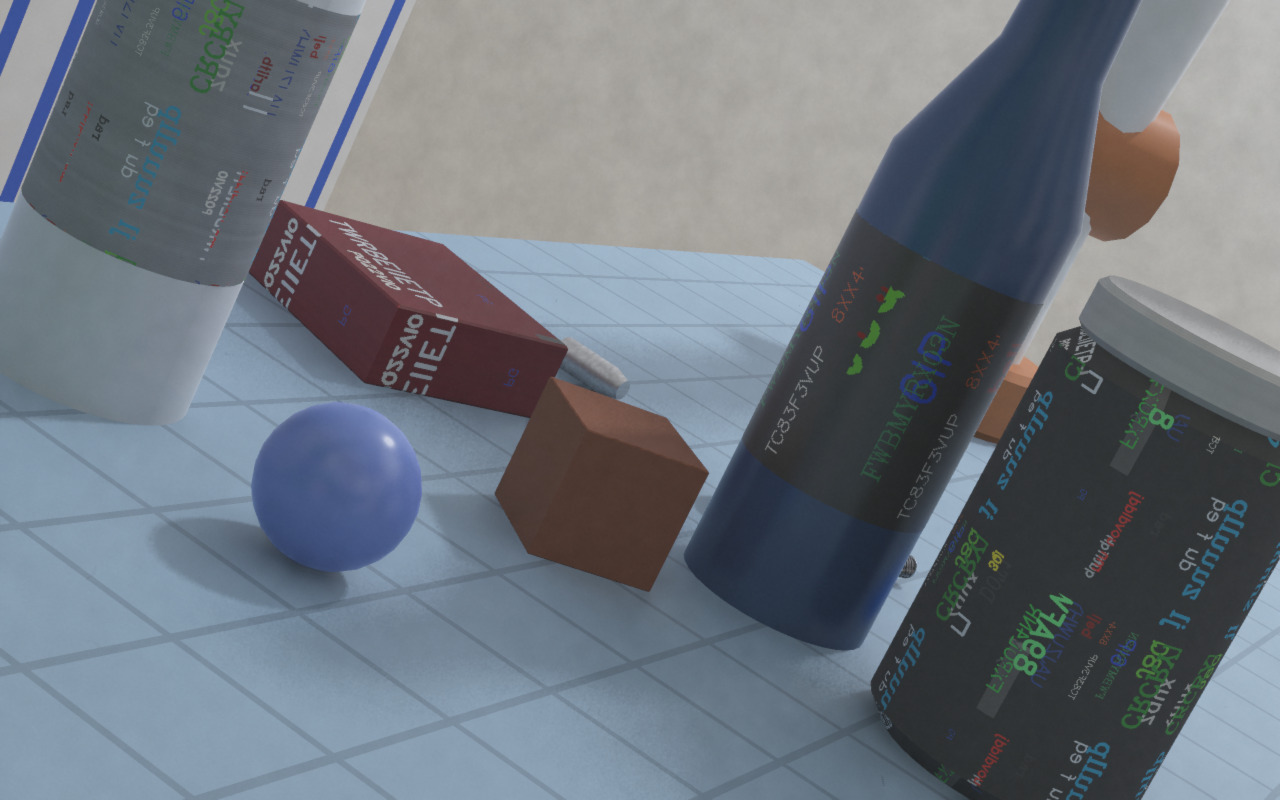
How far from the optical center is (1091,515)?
56.3 centimetres

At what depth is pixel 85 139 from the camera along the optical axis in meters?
0.54

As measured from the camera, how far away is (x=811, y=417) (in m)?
0.63

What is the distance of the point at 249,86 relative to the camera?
0.54m

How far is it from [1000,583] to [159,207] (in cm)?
23.2

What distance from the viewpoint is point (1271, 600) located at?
3.275 ft

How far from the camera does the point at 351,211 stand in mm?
3442

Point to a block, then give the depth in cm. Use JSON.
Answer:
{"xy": [600, 485], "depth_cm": 60.6}

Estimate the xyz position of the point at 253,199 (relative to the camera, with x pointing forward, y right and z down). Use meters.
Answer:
(0.554, -0.096, -0.050)

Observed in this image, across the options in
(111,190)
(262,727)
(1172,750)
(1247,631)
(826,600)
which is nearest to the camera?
(262,727)

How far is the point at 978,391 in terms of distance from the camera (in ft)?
2.08

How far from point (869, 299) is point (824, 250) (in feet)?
8.10

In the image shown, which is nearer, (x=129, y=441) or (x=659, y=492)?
(x=129, y=441)

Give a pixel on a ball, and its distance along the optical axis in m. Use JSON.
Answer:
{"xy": [336, 487], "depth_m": 0.507}

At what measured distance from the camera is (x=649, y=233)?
320.5 centimetres

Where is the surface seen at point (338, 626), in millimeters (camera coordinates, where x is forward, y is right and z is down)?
(505, -68, 51)

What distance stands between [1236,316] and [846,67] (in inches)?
24.90

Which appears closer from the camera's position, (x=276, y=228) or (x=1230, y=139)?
(x=276, y=228)

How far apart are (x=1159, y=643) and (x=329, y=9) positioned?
260 millimetres
